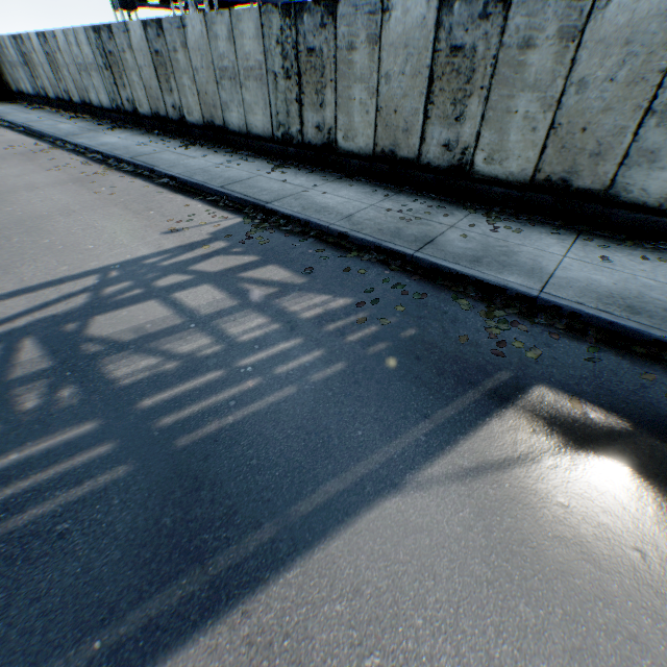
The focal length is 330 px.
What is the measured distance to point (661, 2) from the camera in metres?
4.51

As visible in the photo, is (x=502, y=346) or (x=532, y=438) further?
(x=502, y=346)

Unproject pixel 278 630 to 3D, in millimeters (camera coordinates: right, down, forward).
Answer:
(-338, 1832, 2061)

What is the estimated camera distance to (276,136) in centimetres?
1000

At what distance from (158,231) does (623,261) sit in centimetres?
827

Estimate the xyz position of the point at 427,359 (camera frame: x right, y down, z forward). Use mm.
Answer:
(1098, 297, 3883)

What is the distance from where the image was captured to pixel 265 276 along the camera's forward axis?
5336 millimetres

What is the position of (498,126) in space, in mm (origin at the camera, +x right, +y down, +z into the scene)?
(3148, -3942, 6355)

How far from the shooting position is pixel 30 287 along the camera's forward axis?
512 cm

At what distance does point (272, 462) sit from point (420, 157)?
7378 millimetres

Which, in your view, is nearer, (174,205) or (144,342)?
(144,342)

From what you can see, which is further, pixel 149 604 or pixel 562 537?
pixel 562 537

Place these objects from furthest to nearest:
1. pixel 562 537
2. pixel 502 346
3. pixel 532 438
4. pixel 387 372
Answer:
1. pixel 502 346
2. pixel 387 372
3. pixel 532 438
4. pixel 562 537

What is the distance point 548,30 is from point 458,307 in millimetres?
4814

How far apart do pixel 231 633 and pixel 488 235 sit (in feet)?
21.0

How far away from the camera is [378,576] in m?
2.27

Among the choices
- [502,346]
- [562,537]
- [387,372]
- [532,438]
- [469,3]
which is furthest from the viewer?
[469,3]

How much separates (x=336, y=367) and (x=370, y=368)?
389mm

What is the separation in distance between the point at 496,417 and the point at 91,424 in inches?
155

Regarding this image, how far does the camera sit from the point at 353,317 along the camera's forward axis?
450 cm

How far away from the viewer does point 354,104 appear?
7.96 metres

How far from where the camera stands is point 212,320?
4.46m

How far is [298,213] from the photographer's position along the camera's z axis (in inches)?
272
